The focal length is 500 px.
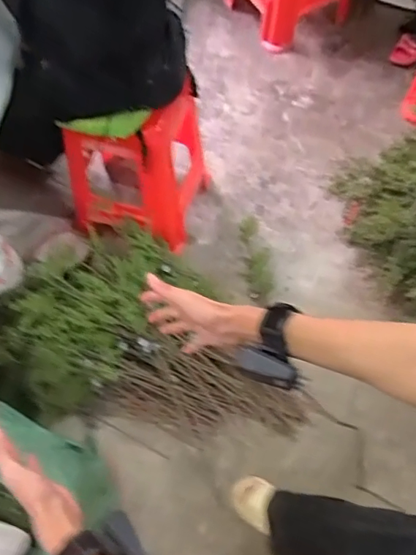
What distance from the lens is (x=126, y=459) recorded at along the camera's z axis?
4.410 feet

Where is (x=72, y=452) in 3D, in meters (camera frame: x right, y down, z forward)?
(-0.342, 0.440, 1.163)

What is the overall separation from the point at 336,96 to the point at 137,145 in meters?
0.976

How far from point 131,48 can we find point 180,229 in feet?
2.066

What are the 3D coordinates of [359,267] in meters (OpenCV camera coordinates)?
(0.489, -0.014, 1.684)

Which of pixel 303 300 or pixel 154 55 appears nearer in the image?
pixel 154 55

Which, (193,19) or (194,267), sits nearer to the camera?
(194,267)

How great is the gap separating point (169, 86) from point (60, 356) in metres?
0.720

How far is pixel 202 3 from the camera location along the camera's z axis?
2.071m

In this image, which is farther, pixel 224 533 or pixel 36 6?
pixel 224 533

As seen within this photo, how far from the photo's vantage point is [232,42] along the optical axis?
7.047 feet

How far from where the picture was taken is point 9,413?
118.5cm

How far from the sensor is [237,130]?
6.342 feet

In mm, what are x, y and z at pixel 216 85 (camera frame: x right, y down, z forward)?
(25, -748, 2257)

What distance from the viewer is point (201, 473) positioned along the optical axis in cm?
134.2

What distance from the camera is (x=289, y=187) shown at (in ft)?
5.953

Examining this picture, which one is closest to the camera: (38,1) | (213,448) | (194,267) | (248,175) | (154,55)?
(38,1)

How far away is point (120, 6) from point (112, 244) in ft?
1.875

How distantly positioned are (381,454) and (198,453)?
52.7 centimetres

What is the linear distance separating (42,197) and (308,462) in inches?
49.07

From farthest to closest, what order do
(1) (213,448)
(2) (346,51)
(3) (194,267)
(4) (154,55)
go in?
(2) (346,51), (3) (194,267), (1) (213,448), (4) (154,55)

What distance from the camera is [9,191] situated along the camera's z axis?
1.712 metres

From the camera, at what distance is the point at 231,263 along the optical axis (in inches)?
66.05
